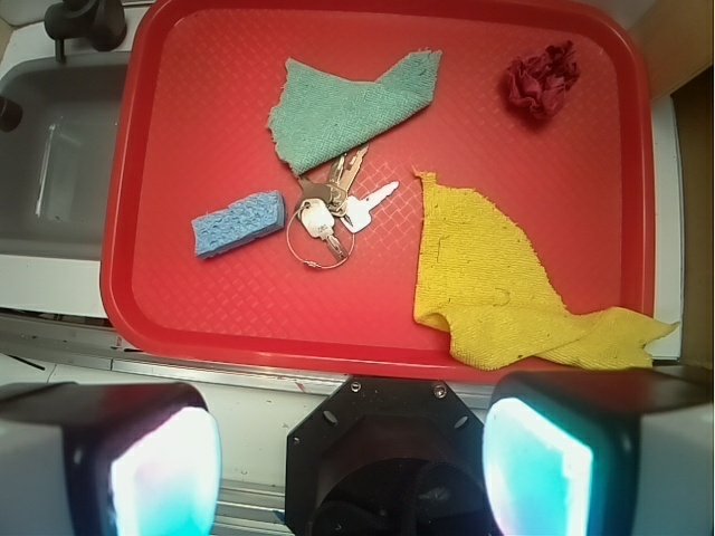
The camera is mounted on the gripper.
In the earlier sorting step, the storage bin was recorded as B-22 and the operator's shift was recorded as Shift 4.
- Report the point-to-point distance between the teal cloth at pixel (349, 108) and the yellow cloth at pixel (492, 279). I need it in m. Just the number.
= 0.170
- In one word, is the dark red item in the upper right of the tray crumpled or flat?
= Crumpled
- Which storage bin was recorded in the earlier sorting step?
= Bin B-22
- Give the 3D distance separating the point at (189, 362) and the keys at pixel (325, 214). I need it in m. Just the number.
= 0.156
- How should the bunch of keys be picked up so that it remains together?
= Grip the metal ring firmly and lift it slowly so that the keys hang together.
- Please report the distance between the lens and the yellow cloth at pixel (492, 279). I need it in m. Just the number.
= 0.271
- Find the distance between the teal cloth at pixel (349, 108) and the camera. I need it in m. Just the number.
= 0.283
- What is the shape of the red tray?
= The red tray is rectangular with rounded corners.
